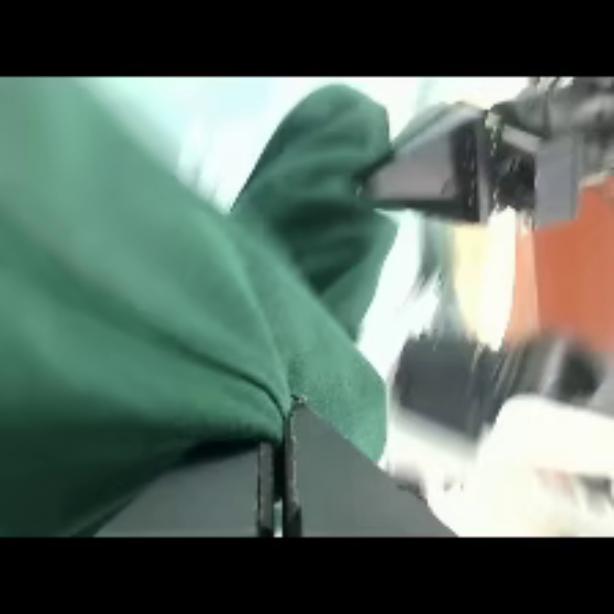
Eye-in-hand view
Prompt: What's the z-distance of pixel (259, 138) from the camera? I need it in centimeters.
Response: It's about 41.3 centimeters away.

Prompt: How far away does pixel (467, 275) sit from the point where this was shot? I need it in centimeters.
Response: Estimated at 73.9 centimeters.

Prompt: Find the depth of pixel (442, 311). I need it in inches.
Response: Close to 28.2 inches.

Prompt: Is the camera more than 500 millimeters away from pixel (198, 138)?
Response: no

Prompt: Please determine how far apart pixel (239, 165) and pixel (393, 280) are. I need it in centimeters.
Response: My estimate is 25.3 centimeters.

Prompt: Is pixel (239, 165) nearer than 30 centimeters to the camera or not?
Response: no

